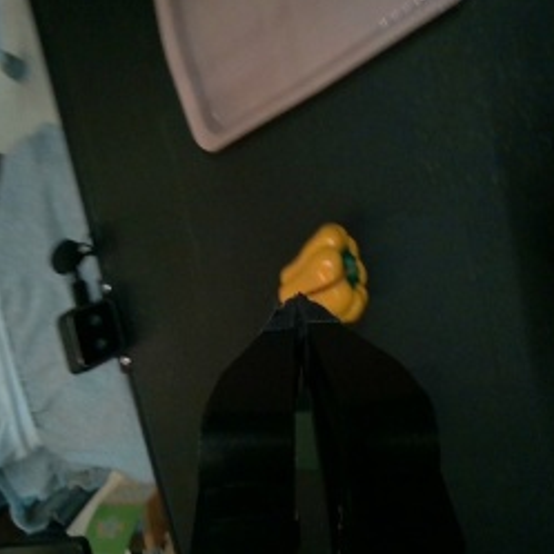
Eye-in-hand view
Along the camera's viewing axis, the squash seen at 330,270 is 23 cm out.
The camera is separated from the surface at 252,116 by 28 cm.
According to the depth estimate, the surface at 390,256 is 25 cm from the camera.
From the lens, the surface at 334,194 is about 27 cm away.
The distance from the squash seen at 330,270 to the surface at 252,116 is 12 cm.
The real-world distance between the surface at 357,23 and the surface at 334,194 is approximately 9 cm.
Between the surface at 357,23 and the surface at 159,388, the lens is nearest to the surface at 357,23.
